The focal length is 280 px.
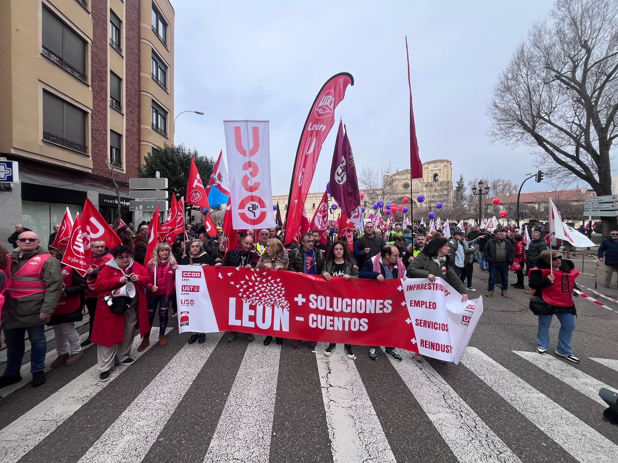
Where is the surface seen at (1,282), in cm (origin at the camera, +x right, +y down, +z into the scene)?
(-326, 54, 298)

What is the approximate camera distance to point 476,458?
2338 mm

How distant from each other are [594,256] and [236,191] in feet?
55.7

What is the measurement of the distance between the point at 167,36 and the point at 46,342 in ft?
87.0

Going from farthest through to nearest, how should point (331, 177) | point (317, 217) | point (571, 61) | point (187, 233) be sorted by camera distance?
point (571, 61) > point (187, 233) > point (317, 217) > point (331, 177)

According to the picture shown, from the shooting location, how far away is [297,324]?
447 centimetres

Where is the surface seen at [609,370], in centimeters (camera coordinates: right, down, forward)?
(412, 190, 386)

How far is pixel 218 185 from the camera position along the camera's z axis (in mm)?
10109

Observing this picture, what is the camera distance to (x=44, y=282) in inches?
137

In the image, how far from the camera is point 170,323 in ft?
18.6

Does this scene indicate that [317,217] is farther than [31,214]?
No

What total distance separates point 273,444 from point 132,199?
13019mm

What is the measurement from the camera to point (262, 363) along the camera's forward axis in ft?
13.0

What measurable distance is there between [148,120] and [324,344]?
2076 centimetres

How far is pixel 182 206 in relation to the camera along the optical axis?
24.3 feet

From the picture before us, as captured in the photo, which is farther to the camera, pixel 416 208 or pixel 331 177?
pixel 416 208

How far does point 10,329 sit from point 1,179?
622 cm

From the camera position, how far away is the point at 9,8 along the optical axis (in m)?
10.3

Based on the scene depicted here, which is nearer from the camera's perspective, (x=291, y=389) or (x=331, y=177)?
(x=291, y=389)

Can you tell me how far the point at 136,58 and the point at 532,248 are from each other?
956 inches

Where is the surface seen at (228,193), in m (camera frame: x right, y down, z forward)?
(-2.87, -1.35, 10.06)

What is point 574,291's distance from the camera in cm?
414

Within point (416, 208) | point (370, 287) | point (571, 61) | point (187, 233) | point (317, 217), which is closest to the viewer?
point (370, 287)
